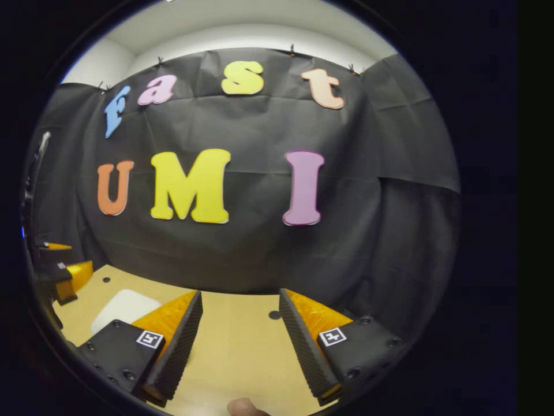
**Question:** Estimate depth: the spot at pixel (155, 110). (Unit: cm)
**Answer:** Looks like 59.6 centimeters.

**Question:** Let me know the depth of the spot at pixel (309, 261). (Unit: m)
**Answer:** 0.774 meters.

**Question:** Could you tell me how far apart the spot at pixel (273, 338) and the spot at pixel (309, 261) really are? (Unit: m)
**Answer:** That's roughly 0.407 meters.

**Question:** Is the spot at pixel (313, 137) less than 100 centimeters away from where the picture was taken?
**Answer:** yes

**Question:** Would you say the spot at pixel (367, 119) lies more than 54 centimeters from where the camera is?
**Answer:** yes

